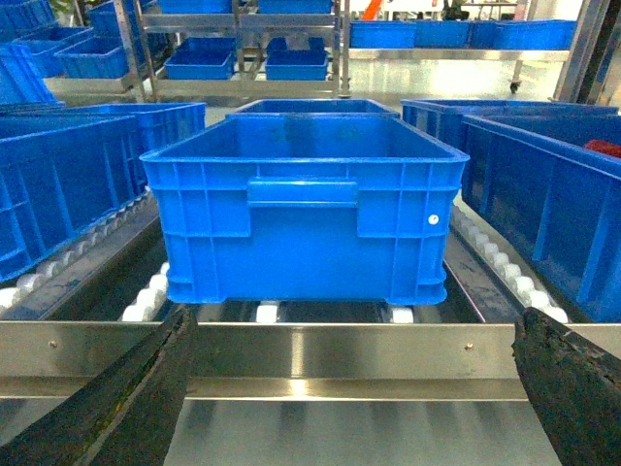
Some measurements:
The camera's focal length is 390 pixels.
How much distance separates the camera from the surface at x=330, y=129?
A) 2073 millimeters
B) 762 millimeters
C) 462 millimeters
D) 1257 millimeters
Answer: B) 762 millimeters
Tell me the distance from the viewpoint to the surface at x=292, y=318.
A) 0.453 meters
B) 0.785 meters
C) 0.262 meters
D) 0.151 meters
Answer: A) 0.453 meters
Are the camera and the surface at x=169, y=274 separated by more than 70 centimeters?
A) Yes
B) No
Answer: B) No
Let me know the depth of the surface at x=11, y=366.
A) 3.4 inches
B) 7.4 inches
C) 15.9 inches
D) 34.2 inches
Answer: C) 15.9 inches
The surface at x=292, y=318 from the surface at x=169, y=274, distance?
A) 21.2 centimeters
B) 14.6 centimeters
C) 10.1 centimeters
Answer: B) 14.6 centimeters
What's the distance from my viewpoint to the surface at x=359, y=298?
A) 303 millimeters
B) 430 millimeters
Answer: B) 430 millimeters
